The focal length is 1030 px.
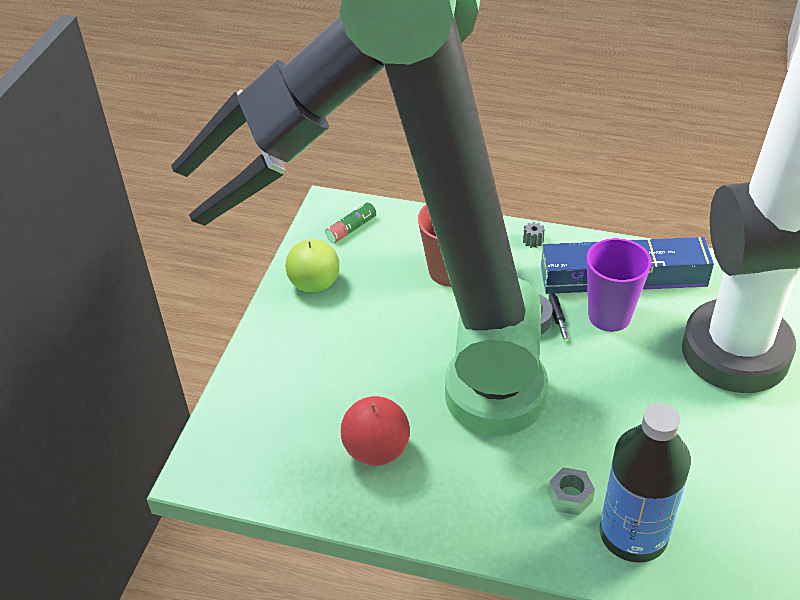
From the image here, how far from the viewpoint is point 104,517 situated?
1604 mm

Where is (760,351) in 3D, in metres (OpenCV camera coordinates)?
(0.381, 0.054, 1.087)

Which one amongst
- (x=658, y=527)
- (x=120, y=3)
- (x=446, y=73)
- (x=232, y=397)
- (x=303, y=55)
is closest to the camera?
(x=446, y=73)

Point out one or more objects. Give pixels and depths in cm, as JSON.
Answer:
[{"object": "nut", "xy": [576, 482], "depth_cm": 101.5}, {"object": "gear", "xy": [533, 234], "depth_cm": 125.4}]

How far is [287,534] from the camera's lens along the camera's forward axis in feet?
3.291

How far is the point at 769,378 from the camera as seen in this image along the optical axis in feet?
3.551

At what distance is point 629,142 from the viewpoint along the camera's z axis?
2533 millimetres

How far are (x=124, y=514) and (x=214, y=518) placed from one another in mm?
715

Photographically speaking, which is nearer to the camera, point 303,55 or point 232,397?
point 303,55

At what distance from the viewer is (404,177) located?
2464 mm

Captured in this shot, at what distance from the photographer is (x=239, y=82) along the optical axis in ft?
9.086

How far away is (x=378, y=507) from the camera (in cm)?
101.4

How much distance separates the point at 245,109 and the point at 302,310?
0.358 meters

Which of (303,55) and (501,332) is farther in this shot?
(501,332)

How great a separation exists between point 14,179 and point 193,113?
58.84 inches

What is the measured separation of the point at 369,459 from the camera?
1.015 meters

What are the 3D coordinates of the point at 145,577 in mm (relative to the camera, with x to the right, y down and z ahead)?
(-429, 468, 1737)

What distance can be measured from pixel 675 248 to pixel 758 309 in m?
0.183
